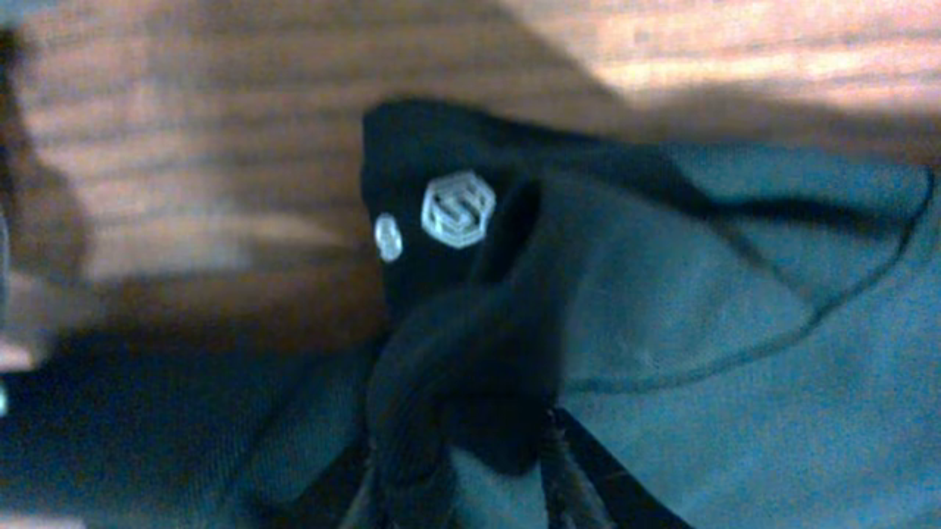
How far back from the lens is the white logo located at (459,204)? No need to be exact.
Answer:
The white logo located at (459,204) sits about 11 cm away.
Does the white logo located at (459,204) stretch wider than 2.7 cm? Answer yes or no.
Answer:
No
